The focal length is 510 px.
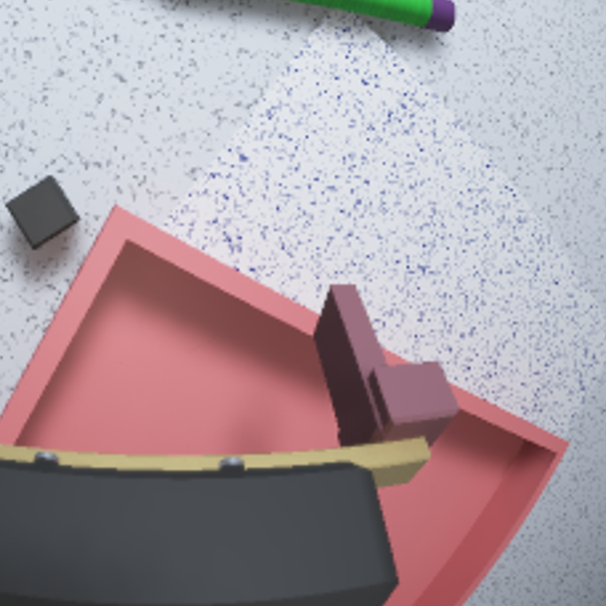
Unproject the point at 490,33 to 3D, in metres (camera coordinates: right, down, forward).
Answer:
(0.102, -0.124, 0.221)

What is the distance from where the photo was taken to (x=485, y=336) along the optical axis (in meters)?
0.248

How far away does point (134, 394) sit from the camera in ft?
0.600

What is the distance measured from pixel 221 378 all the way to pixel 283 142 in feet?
0.306

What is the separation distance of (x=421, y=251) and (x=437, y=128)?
5.4 cm

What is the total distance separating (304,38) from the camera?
0.184 metres

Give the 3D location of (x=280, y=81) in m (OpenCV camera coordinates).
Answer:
(-0.006, -0.084, 0.183)

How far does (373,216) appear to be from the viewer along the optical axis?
0.209 m

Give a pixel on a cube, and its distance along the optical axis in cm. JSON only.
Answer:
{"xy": [43, 211], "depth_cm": 14.4}

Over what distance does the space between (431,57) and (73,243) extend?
173mm

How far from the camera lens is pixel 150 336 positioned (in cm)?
18.0

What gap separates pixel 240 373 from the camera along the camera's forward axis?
0.647ft

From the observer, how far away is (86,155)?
0.161 meters

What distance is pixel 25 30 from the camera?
14.2cm
